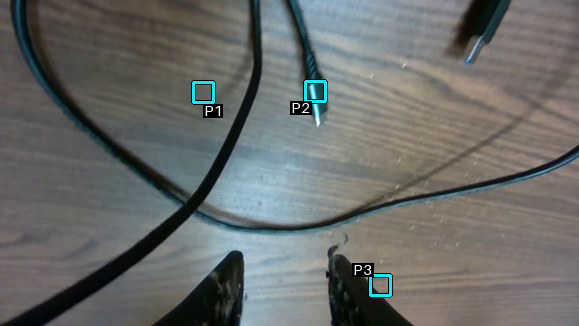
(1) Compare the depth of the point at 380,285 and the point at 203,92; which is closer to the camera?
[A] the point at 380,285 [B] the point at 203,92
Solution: B
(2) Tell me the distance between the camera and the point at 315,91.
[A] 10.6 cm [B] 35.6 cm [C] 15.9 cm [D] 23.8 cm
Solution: C
